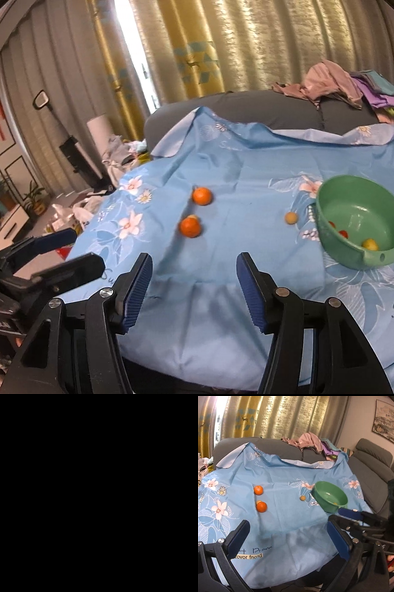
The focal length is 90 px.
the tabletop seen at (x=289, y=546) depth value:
249 mm
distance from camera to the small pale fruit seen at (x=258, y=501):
351 mm
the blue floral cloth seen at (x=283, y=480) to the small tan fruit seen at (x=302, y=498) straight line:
173 mm
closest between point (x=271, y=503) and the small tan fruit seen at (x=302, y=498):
point (x=271, y=503)
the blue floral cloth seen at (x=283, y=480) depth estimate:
544 mm
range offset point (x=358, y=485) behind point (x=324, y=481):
206 mm
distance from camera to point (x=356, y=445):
972 mm
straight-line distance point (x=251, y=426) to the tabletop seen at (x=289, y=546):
1170 mm
